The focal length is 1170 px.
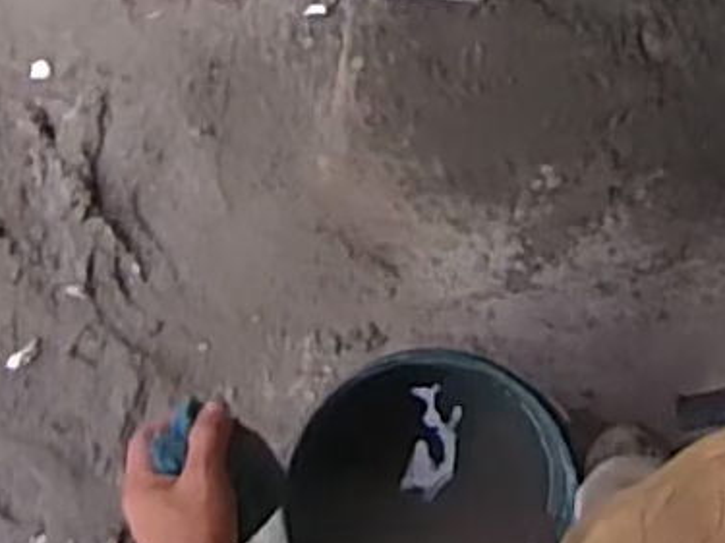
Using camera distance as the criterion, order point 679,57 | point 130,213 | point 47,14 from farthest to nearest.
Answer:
point 47,14 → point 130,213 → point 679,57

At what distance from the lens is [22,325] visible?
1.58 m

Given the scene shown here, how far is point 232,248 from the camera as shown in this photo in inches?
62.13

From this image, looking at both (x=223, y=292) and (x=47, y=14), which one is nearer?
(x=223, y=292)

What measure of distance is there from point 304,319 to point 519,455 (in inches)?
13.00

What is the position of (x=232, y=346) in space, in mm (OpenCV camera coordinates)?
(-169, 99, 1563)

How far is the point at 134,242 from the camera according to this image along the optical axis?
1607 mm

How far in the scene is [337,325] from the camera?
1.54 m

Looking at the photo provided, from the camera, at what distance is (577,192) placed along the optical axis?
1.50 metres

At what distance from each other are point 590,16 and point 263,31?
18.80 inches

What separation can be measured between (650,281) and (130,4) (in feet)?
2.89

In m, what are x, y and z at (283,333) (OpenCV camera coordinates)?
(-0.103, 0.081, 1.557)

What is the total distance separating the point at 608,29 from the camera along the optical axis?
1483 millimetres

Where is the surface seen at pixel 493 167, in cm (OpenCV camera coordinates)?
(17.0, -13.5, 150.7)

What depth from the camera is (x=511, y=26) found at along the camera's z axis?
58.57 inches

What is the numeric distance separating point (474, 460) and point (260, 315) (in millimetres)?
340

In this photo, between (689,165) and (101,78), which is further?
(101,78)

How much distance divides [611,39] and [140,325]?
71.9cm

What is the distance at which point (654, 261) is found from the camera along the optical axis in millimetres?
1482

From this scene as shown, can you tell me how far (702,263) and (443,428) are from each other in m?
0.39

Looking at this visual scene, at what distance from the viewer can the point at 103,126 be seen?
66.71 inches

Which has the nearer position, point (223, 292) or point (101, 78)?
point (223, 292)

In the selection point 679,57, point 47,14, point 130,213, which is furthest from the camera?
point 47,14
